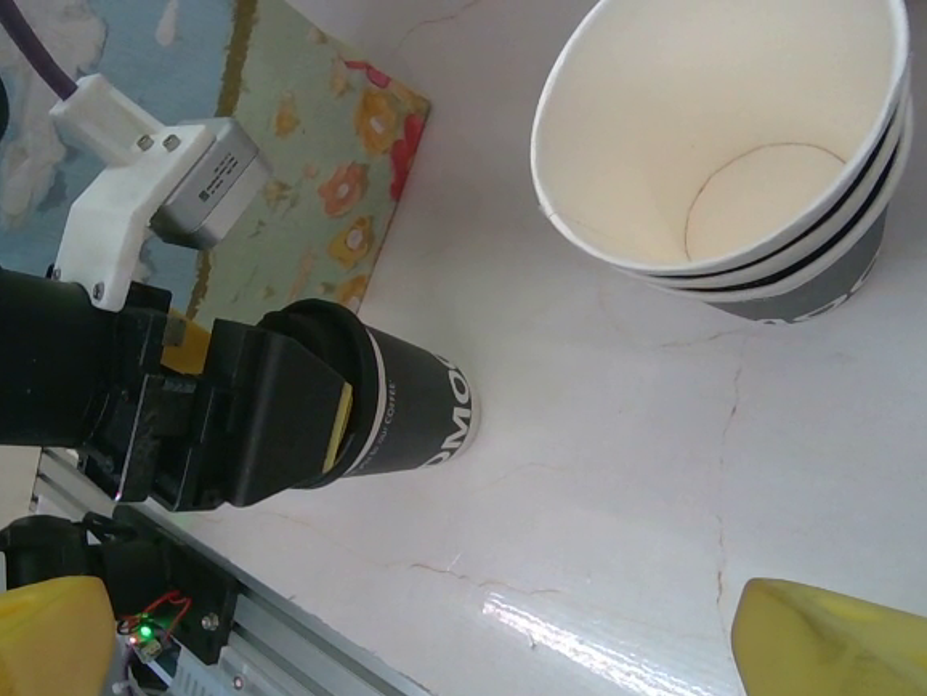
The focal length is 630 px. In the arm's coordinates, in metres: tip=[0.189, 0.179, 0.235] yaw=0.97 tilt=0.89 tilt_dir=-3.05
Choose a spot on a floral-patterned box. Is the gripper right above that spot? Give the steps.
Floral-patterned box: pixel (337, 127)
Where the gripper would land: (748, 536)
Error right in the image ≈ -0.179 m
Error up in the image ≈ 0.223 m
Image right, in the arm's axes = (cos(yaw), sin(yaw)) = (cos(0.97), sin(0.97)) = (0.565, 0.825)
Image up, in the arm's axes = (-sin(yaw), cos(yaw)) = (-0.825, 0.565)
Move = error right × image right + error up × image up = -0.179 × (0.565, 0.825) + 0.223 × (-0.825, 0.565) = (-0.285, -0.022) m
Goal = tip + move = (0.189, 0.179) + (-0.285, -0.022) = (-0.096, 0.157) m
Distance to move = √((-0.285)² + (-0.022)²) = 0.286 m
Lined up (within 0.02 m)? 0.286 ≥ 0.02, so no
